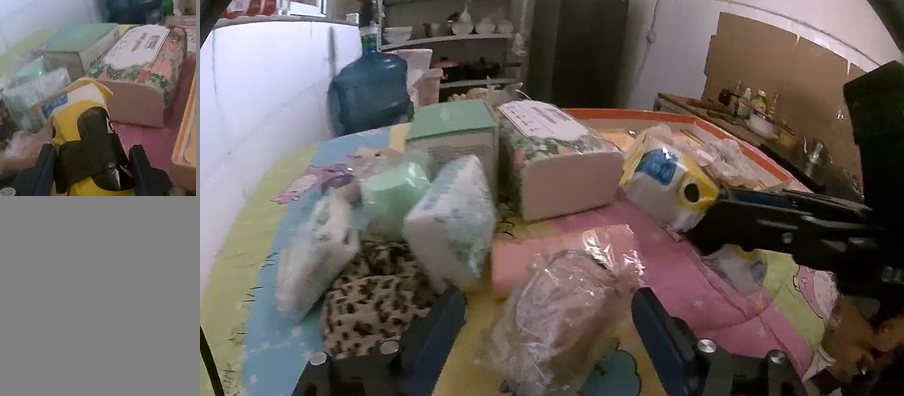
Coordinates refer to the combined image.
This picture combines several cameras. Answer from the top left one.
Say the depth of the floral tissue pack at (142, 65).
19.7 cm
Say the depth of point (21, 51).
49.2 cm
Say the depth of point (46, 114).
13.9 cm
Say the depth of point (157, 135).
20.1 cm
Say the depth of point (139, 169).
9.5 cm
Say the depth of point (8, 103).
21.5 cm
